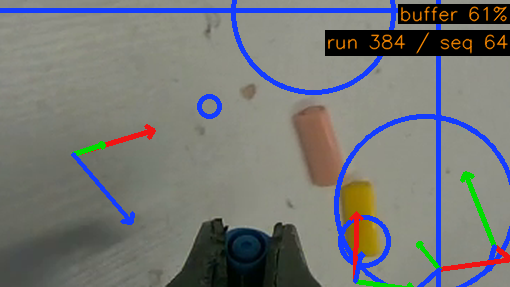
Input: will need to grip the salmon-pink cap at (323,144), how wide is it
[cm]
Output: 1.4
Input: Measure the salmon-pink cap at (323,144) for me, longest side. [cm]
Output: 3.2
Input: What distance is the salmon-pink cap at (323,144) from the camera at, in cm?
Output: 21.4
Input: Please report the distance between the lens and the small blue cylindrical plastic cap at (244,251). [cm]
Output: 11.8
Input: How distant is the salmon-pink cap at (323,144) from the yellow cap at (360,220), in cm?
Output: 4.0
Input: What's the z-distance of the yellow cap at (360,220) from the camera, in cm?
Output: 23.2
